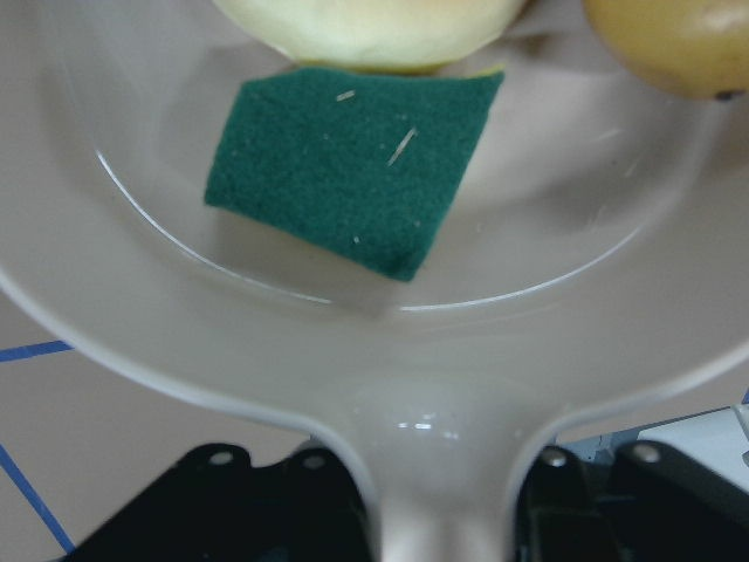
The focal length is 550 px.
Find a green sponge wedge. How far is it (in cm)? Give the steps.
Pixel: (352, 164)
Edges: (239, 91), (460, 181)
Apparent size = √((460 - 239)² + (181 - 91)²) = 239 px
True size ≈ 6.7 cm
Depth = focal length × true size / apparent size = 550 × 6.7 / 239 = 15.4 cm
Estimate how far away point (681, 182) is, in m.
0.174
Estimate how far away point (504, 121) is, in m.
0.171
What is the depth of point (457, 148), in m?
0.157
